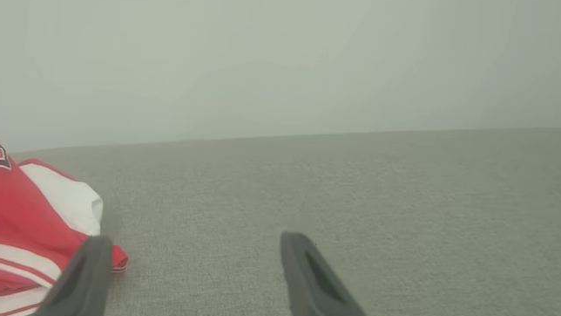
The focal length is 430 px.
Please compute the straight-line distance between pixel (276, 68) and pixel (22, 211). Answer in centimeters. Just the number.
51.5
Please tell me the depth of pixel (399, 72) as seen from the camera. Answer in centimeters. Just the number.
78.7
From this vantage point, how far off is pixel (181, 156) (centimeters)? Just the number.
48.6
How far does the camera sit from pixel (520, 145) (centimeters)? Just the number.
58.2
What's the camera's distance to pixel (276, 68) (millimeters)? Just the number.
730
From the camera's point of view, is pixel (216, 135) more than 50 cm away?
Yep
